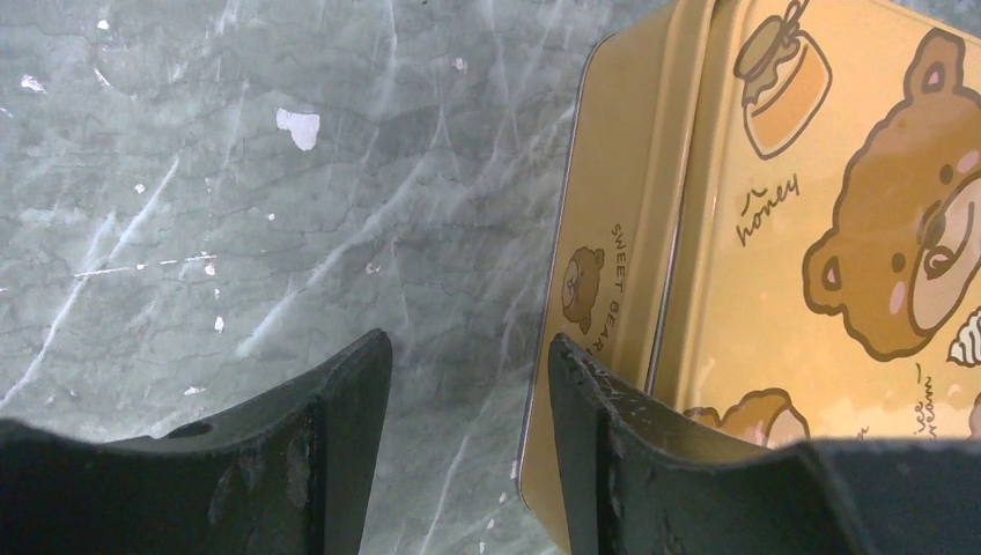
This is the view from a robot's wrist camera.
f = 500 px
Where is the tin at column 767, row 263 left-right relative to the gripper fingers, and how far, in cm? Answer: Right: 7.5 cm.
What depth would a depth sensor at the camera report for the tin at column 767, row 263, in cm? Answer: 12.3 cm.
